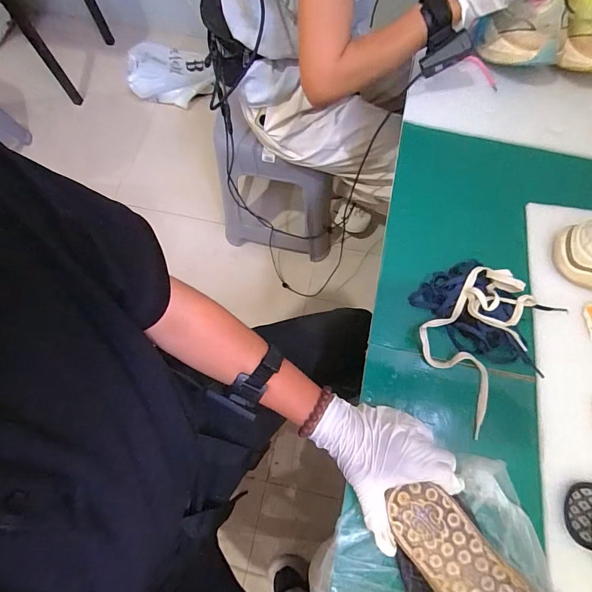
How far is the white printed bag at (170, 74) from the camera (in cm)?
152.3
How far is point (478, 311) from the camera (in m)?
0.449
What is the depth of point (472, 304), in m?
0.418
